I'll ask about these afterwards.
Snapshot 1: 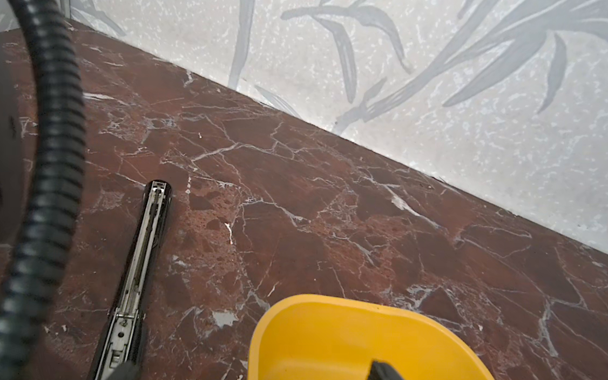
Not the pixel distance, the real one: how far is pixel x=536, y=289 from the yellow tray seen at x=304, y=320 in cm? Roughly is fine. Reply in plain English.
Approximately 33 cm.
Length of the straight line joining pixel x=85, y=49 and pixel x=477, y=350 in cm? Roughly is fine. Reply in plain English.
67 cm or so.
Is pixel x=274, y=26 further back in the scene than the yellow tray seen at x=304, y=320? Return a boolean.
true
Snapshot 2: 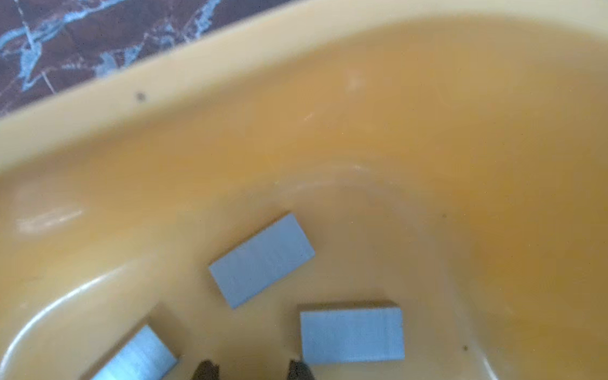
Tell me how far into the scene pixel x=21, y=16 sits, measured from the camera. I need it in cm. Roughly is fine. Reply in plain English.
Looks like 9 cm.
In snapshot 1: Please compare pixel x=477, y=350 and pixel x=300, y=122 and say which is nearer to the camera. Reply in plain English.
Pixel x=477, y=350 is the nearer one.
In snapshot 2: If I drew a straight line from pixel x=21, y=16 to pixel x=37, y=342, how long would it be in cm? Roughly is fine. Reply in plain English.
Just about 9 cm.
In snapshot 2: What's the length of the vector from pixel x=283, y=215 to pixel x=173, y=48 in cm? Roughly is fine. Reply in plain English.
Looks like 6 cm.
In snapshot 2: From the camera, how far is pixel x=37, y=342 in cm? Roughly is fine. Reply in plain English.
It's 9 cm away.
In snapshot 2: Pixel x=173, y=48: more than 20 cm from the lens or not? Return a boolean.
false
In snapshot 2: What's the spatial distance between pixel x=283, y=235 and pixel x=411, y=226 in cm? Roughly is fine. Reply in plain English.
~4 cm
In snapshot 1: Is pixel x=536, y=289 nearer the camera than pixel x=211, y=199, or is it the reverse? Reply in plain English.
Pixel x=211, y=199 is in front.
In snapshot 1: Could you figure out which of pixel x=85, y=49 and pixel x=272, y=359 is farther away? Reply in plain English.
Pixel x=85, y=49.
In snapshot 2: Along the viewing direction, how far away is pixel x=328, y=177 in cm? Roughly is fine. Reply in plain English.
Approximately 10 cm.
